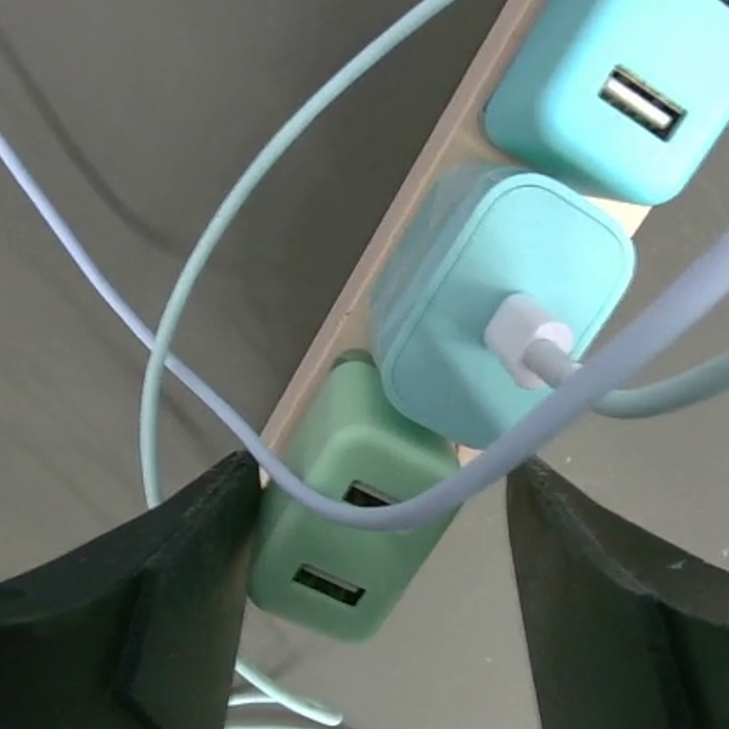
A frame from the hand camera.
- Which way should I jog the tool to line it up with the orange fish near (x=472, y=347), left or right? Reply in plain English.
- I can't find the orange fish in this picture.
- Are my finger tips less than 10 cm off from the light-teal plug near (x=509, y=301)?
- yes
